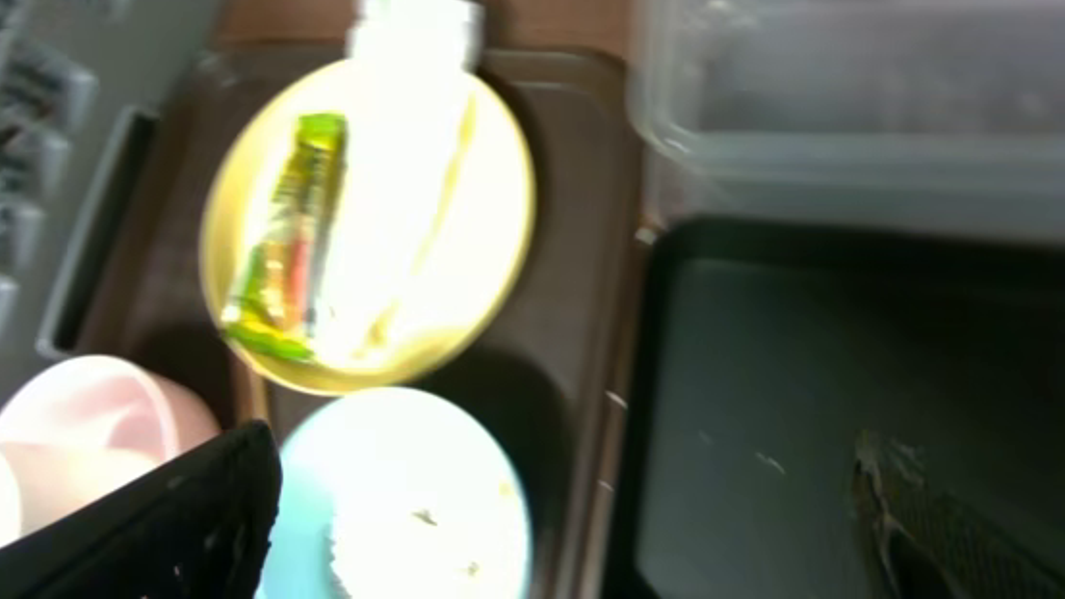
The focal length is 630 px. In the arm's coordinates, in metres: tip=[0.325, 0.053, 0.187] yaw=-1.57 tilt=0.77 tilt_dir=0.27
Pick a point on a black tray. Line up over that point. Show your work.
Black tray: pixel (987, 351)
Spot straight below the gripper: (666, 457)
Offset right in the image ≈ 0.133 m
Offset up in the image ≈ 0.042 m
Image right, in the arm's axes = (cos(yaw), sin(yaw)) = (cos(-1.57), sin(-1.57)) = (0.001, -1.000)
Image up, in the arm's axes = (-sin(yaw), cos(yaw)) = (1.000, 0.001)
Move = offset right * image right + offset up * image up = 0.133 * (0.001, -1.000) + 0.042 * (1.000, 0.001) = (0.042, -0.133) m
Target = tip + move = (0.325, 0.053) + (0.042, -0.133) = (0.367, -0.080) m
Length of the move = sqrt(0.042^2 + (-0.133)^2) = 0.139 m
Lined up before moving (within 0.02 m)? 0.139 >= 0.02, so no
